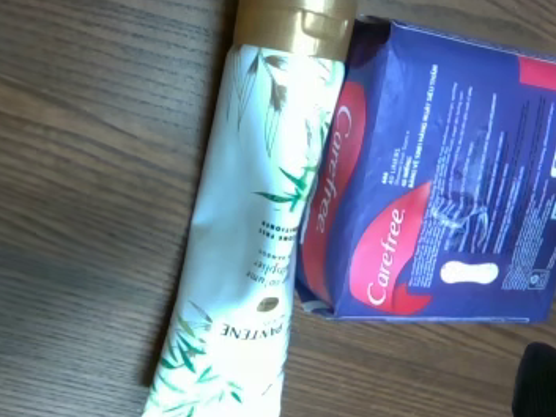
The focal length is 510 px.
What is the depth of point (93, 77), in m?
0.220
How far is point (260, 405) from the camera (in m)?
0.245
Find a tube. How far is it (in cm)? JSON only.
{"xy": [218, 378], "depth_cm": 22.9}
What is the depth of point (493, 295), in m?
0.228
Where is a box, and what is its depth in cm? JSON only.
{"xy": [438, 227], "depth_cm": 21.0}
